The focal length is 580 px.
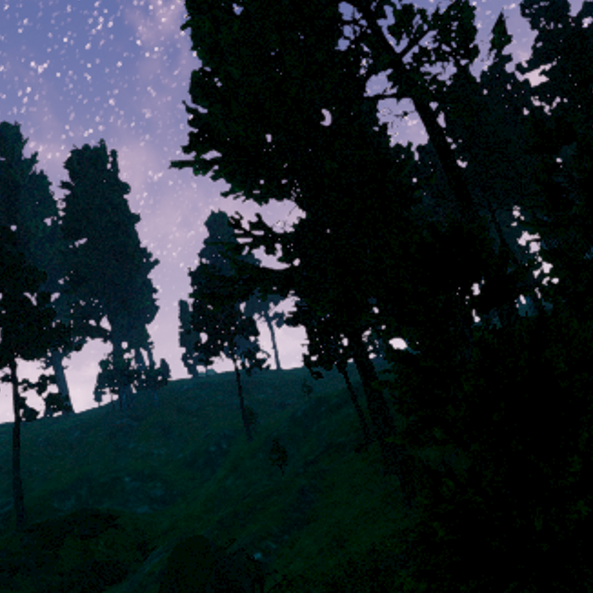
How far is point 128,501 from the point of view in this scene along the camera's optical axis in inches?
2893

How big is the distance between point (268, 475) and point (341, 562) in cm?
3311

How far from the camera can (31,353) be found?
72532mm

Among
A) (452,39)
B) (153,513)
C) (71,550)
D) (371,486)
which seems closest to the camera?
(452,39)

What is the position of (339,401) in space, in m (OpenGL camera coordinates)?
(5.94, -13.26, -75.60)

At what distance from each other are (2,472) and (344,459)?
173 ft

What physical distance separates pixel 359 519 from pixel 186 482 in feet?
132

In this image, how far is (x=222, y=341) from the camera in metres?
75.6

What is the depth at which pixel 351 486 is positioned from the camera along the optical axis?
48.3 metres

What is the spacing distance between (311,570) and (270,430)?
138 ft

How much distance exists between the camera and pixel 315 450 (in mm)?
66300

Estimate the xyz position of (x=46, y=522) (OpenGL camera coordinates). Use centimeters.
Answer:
(-2383, -2189, -6215)

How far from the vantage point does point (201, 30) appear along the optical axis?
5268 cm

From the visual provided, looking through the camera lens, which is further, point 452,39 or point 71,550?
point 71,550

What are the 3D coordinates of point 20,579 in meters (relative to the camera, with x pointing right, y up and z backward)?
(-23.93, -24.94, -57.20)

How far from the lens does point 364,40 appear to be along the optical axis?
50.8 metres

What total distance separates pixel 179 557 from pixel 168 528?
2761cm

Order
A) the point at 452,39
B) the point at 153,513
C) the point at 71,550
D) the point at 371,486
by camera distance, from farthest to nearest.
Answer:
1. the point at 153,513
2. the point at 71,550
3. the point at 371,486
4. the point at 452,39

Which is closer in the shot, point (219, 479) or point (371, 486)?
point (371, 486)

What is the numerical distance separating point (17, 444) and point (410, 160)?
2162 inches

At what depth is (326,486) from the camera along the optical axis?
50.5m

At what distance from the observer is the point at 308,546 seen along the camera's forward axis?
132 ft
